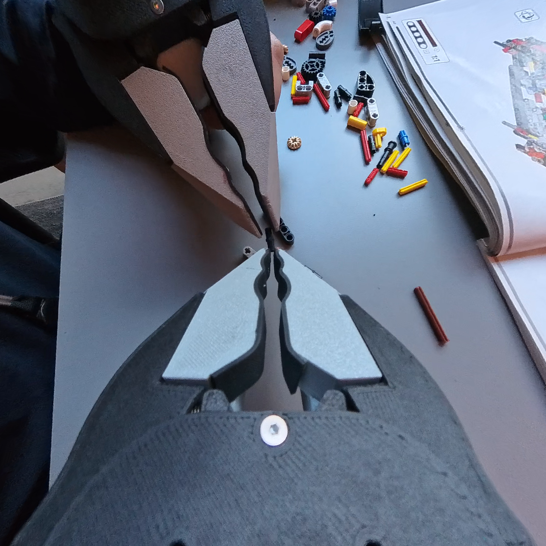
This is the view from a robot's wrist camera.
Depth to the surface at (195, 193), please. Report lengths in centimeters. 20.3cm.
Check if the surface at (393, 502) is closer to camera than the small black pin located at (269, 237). Yes.
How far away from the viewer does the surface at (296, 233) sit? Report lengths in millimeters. 186mm.
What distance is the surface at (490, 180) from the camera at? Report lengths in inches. 6.1in.
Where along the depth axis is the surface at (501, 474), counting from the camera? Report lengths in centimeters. 13.6cm.
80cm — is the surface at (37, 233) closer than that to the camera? Yes.
